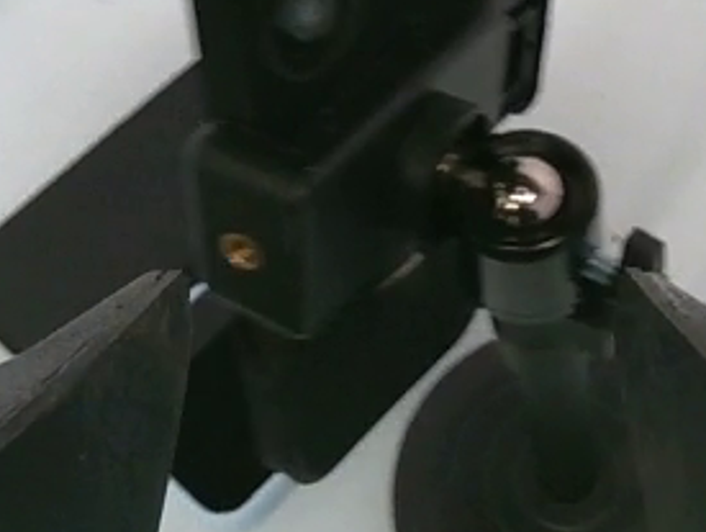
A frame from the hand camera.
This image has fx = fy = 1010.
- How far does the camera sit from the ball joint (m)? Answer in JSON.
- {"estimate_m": 0.165}
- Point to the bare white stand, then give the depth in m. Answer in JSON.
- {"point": null, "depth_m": null}
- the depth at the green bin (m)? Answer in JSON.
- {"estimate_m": null}
